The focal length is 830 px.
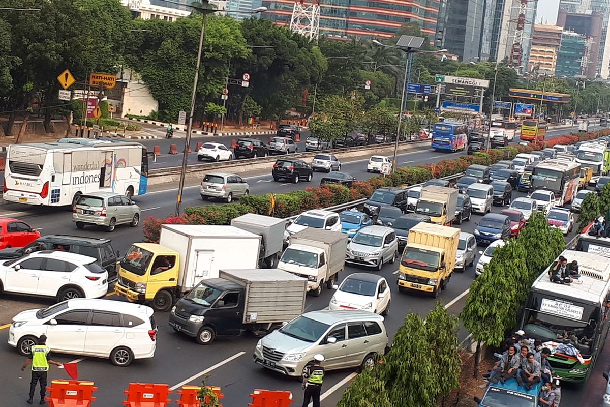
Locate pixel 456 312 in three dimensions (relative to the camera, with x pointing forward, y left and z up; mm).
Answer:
(27641, -5055, -3645)

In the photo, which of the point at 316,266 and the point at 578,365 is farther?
the point at 316,266

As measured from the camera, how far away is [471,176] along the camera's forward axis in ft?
180

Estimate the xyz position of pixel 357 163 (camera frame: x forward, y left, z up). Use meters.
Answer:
(68.31, -4.35, 3.30)

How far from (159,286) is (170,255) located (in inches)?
37.2

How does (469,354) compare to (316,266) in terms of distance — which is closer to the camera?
(469,354)

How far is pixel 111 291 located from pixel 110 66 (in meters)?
47.8

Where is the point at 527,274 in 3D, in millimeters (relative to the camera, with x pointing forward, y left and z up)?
(22938, -6183, -1967)

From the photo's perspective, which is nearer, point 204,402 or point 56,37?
point 204,402

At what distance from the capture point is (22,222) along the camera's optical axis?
2823 centimetres

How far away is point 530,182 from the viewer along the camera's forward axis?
56.2 m

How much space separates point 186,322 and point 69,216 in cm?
1604

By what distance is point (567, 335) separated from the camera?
2116 centimetres

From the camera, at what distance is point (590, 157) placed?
67.6 metres

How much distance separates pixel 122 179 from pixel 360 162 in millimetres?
32883

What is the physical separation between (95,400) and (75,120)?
54.4 meters

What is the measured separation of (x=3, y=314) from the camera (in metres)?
21.2

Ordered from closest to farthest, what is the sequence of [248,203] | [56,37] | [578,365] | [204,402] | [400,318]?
[204,402] → [578,365] → [400,318] → [248,203] → [56,37]

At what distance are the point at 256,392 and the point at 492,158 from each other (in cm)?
5654

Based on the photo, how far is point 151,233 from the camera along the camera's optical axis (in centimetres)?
2819

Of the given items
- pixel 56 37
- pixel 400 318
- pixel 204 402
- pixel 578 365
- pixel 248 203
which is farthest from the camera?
pixel 56 37

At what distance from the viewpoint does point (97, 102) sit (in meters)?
59.4

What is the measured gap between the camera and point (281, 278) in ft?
73.5
